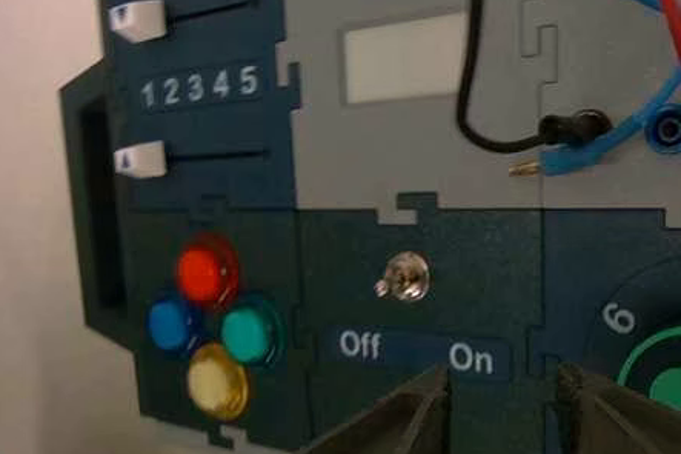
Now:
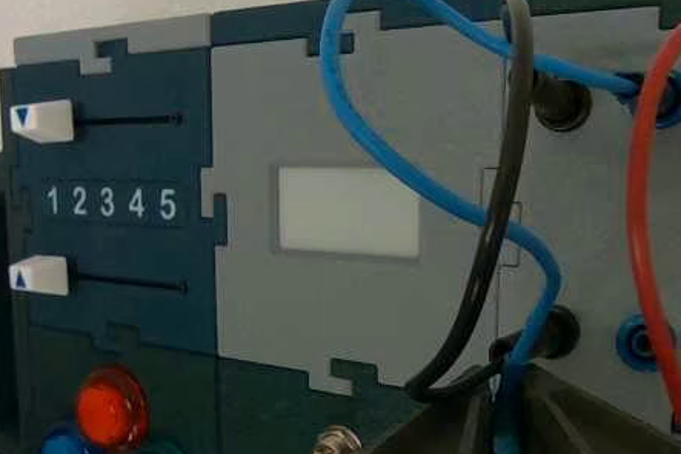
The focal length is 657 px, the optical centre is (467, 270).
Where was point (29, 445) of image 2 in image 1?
[136, 316]
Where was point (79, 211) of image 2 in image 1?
[171, 100]
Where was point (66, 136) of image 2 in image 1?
[160, 32]
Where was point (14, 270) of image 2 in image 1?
[120, 154]
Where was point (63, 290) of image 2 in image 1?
[162, 169]
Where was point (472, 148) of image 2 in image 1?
out of view
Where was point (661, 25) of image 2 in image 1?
out of view
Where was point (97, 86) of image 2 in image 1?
out of view
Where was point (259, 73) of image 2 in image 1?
out of view
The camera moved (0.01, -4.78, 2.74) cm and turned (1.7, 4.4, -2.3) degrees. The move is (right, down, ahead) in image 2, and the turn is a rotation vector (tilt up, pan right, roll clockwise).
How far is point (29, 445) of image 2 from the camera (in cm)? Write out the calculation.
Match in image 1: (136, 316)
Lens distortion: small
With the camera's turn undone = (136, 316) rotated by (-1.7, -4.4, 2.3) degrees = (67, 323)
Disparity in y = 323 − 445 = -122 px
Pixels from centre = 323 − 270 = 53 px
Depth = (focal length × move down − pixels from centre × move ahead) / disparity = (657 × (-4.78) − 53 × 2.74) / (-122) = (-3140.46 − 145.22) / (-122) = -3285.68 / (-122) = 26.9 cm
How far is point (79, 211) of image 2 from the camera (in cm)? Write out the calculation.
Match in image 1: (171, 100)
Lens distortion: small
With the camera's turn undone = (171, 100) rotated by (-1.7, -4.4, 2.3) degrees = (118, 101)
Disparity in y = 101 − 211 = -110 px
Pixels from centre = 101 − 270 = -169 px
Depth = (focal length × move down − pixels from centre × move ahead) / disparity = (657 × (-4.78) − (-169) × 2.74) / (-110) = (-3140.46 − (-463.06)) / (-110) = -2677.4 / (-110) = 24.3 cm
